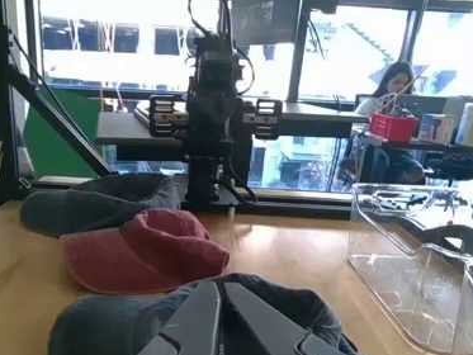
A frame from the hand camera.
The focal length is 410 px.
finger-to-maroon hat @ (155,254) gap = 14.8 inches
